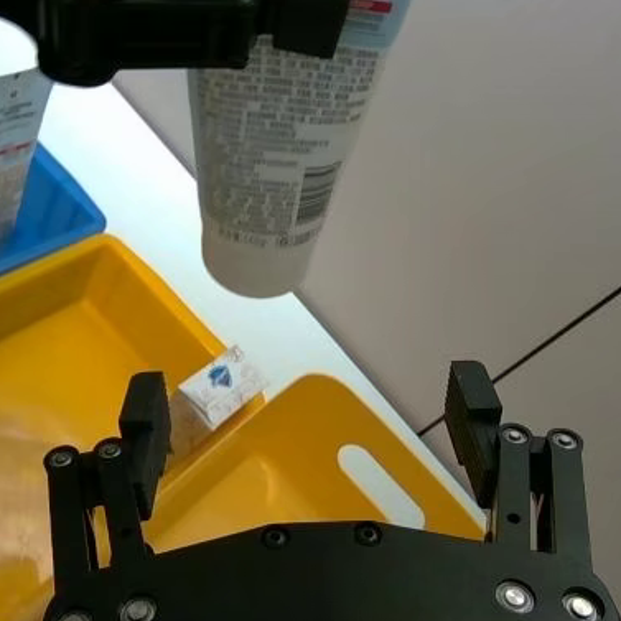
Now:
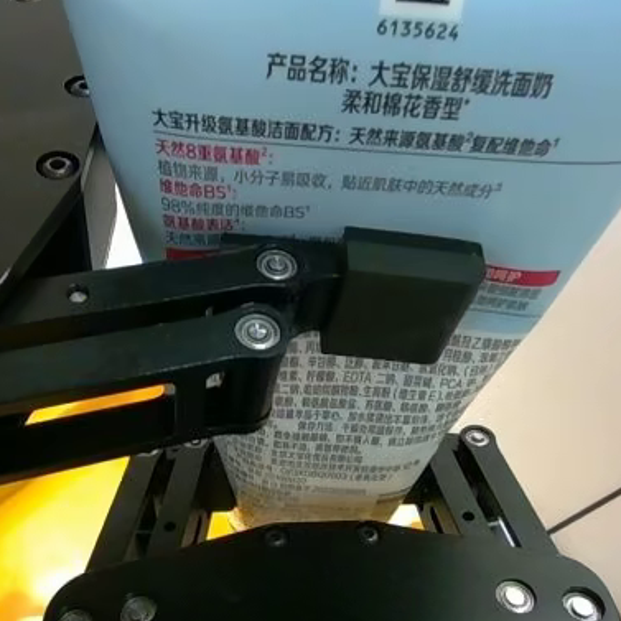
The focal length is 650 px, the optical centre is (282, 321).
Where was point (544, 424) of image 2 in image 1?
[426, 336]
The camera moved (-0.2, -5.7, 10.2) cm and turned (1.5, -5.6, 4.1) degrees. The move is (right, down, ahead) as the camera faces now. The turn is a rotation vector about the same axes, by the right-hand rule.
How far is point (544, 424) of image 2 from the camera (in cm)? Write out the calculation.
Same point in image 1: (426, 336)
Lens distortion: small
Without the rotation = (426, 336) rotated by (-1.5, 5.6, -4.1) degrees = (496, 341)
Disparity in y = 341 − 424 = -83 px
Pixels from centre = 341 − 321 = 20 px
Depth = (focal length × move down − pixels from centre × move ahead) / disparity = (650 × (-5.7) − 20 × 10.2) / (-83) = (-3705 − 204) / (-83) = -3909 / (-83) = 47.1 cm
